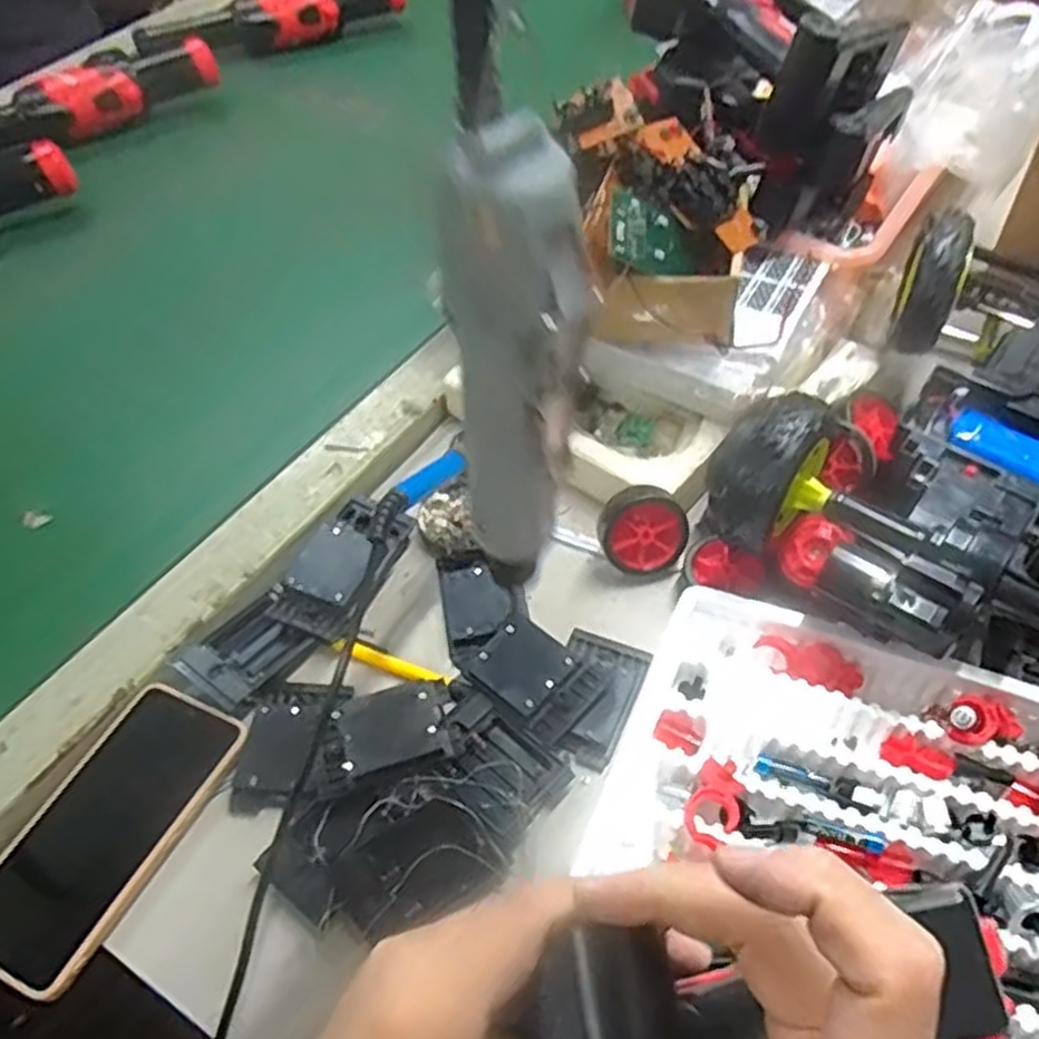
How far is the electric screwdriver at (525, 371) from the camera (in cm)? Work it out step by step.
Edges: (467, 130), (528, 578)
Real size across the line of sight: about 15.1 cm
Size in the image = sqrt((528 - 467)^2 + (578 - 130)^2) = 452 px
Focal length: about 830 px
Distance from the camera = focal length * real size / size in the image = 830 * 15.1 / 452 = 27.7 cm
